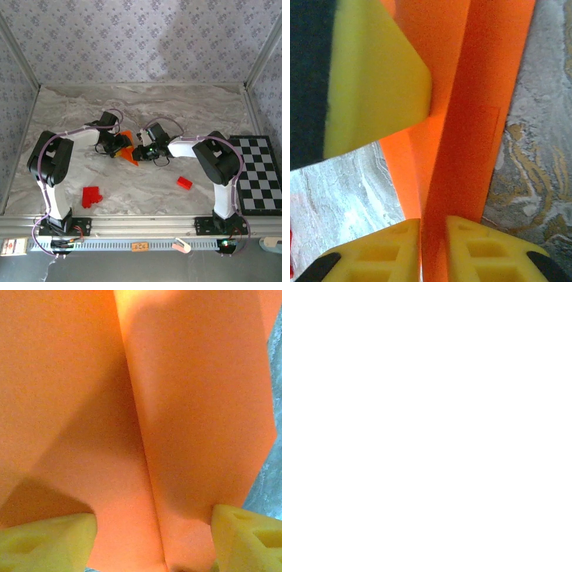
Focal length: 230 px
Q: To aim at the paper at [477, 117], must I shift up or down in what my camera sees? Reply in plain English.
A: For pointing at the paper at [477, 117], the required shift in the wrist image is up.
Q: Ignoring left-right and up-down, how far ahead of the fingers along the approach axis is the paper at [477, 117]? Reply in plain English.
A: The axial distance from the jaws to the paper at [477, 117] is 0.009 m.
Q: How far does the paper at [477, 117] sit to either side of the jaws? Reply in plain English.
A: With respect to the gripper tips, the lateral displacement of the paper at [477, 117] is 0.016 m right.
